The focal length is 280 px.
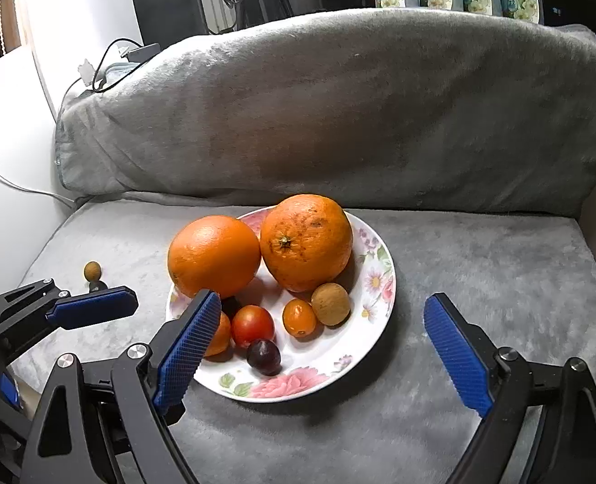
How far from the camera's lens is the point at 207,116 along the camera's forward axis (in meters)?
0.250

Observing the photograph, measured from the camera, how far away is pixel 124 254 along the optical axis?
0.317m

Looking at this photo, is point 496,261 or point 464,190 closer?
point 496,261

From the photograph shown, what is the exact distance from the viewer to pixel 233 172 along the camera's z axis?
29.4cm

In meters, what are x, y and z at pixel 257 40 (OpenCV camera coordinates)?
(-0.038, -0.171, 0.194)

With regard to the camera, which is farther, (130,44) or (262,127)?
(130,44)

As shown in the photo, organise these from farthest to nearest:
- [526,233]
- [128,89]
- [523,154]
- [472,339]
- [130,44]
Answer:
[130,44], [128,89], [526,233], [523,154], [472,339]

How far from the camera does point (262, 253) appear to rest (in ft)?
0.690

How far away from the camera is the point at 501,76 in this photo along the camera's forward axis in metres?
0.148

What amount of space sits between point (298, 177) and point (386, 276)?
0.469ft

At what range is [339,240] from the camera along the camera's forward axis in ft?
0.622

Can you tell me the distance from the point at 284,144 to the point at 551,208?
28.4 cm

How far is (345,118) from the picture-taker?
221mm

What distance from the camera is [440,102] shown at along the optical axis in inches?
7.28

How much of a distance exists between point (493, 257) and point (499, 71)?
0.157 m

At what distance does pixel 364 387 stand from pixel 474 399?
0.366 feet

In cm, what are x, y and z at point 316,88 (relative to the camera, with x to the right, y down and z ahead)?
(1.4, -12.7, 20.8)

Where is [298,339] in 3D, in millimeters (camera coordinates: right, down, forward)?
(-1, 70, 195)

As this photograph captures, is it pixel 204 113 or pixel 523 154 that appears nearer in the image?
pixel 523 154

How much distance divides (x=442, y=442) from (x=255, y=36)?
13.01 inches

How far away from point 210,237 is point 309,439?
147mm

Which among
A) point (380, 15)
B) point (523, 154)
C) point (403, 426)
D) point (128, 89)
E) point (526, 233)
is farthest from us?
point (128, 89)

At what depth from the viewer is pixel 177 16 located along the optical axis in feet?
2.220
